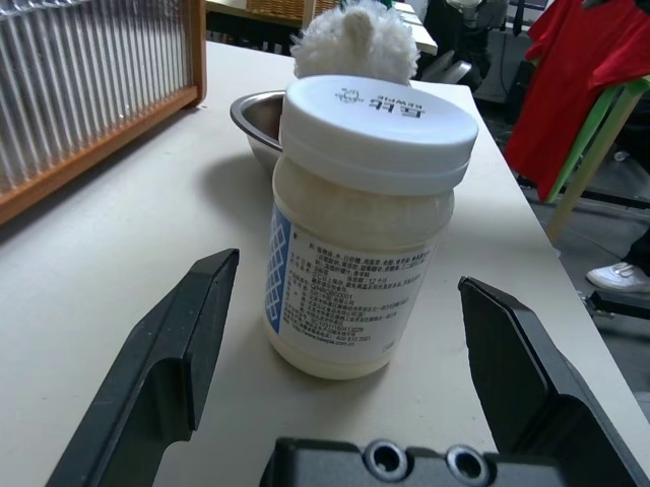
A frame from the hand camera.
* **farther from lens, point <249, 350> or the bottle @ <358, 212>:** Point <249, 350>
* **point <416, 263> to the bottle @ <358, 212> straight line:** 3 cm
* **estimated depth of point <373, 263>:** 12 cm
